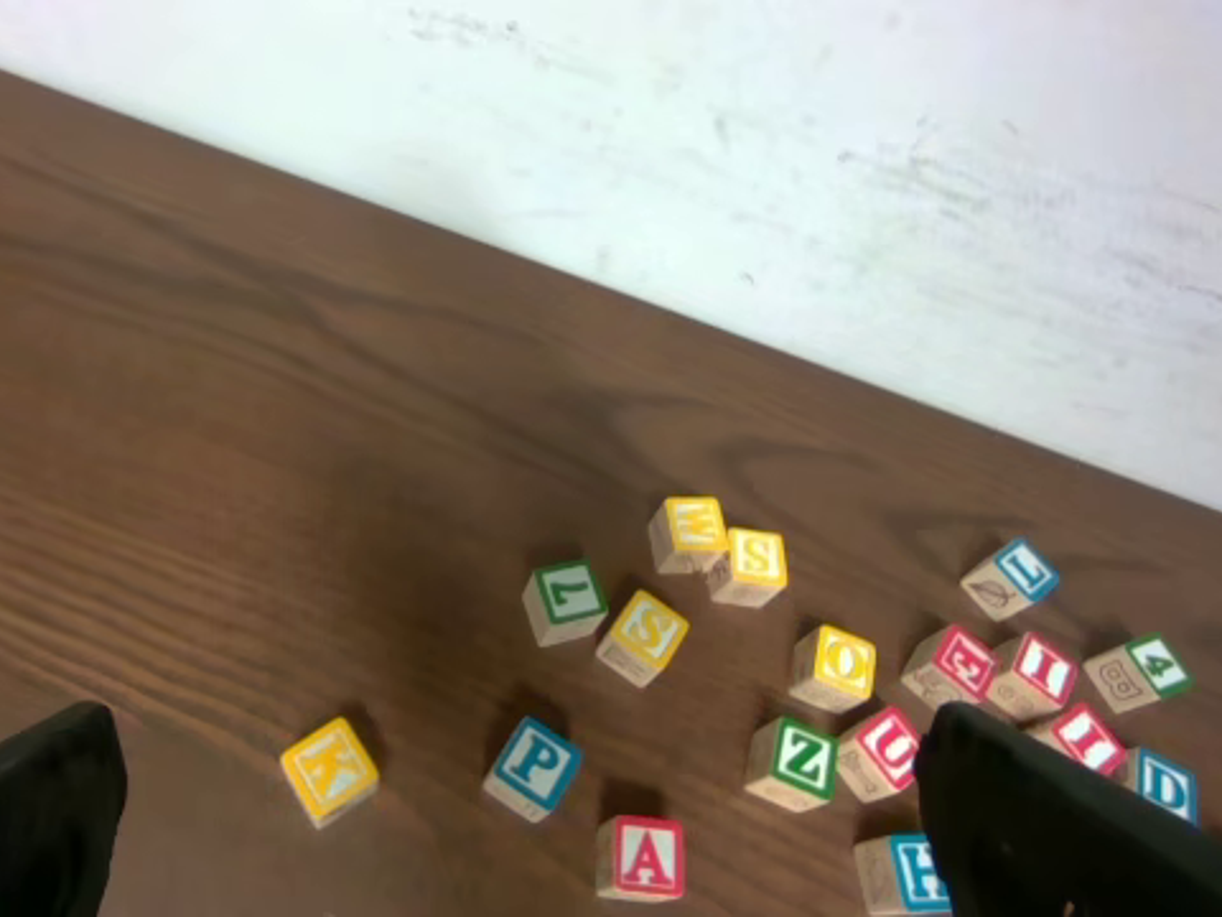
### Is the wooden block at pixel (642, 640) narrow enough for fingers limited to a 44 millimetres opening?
Yes

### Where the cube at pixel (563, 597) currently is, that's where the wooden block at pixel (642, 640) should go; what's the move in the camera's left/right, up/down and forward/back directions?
Left 37 millimetres, up 20 millimetres and forward 4 millimetres

